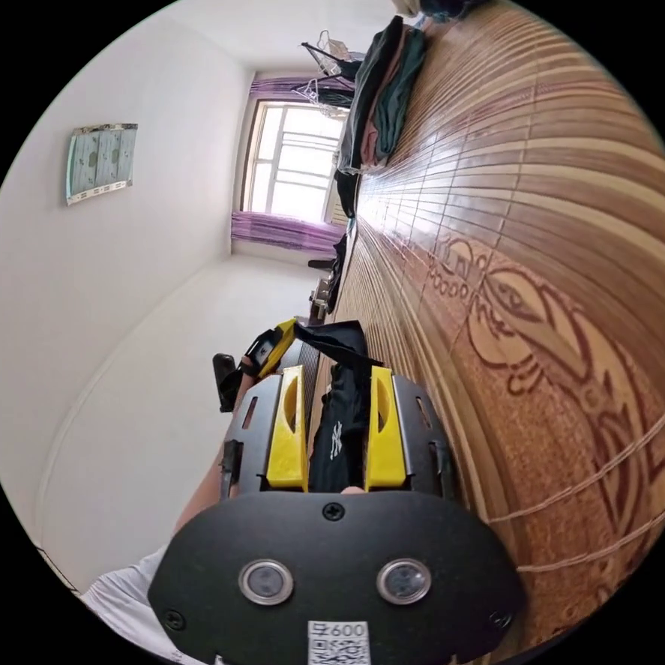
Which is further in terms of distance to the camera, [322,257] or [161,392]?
[322,257]

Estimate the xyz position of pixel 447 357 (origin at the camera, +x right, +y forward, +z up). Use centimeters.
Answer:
(9.3, 15.5, -1.9)

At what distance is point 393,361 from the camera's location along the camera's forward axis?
0.987ft

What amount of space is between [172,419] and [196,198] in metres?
3.54

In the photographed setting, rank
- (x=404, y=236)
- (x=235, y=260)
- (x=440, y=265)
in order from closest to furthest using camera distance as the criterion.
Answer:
(x=440, y=265) → (x=404, y=236) → (x=235, y=260)

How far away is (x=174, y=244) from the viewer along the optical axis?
2799 millimetres

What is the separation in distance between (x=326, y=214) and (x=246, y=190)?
194.8 centimetres

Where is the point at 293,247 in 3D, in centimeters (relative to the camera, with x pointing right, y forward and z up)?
(-89.9, 462.1, 194.9)

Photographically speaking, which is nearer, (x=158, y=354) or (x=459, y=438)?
(x=459, y=438)

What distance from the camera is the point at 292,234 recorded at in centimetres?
444.6

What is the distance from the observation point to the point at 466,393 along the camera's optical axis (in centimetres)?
12.3

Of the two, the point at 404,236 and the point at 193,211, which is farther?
the point at 193,211

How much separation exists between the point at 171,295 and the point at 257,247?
235.3cm

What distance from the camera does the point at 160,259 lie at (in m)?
2.58

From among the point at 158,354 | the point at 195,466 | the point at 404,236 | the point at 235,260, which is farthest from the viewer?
the point at 235,260

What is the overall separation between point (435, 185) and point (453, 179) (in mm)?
44

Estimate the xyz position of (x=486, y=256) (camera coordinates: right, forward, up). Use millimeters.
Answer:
(96, 107, 49)

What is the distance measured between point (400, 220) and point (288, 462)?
0.36 meters

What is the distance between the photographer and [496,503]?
67mm

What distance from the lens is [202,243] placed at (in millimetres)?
3561

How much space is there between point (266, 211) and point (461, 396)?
215.15 inches

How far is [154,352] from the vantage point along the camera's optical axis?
2.23 meters

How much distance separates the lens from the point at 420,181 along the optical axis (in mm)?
224
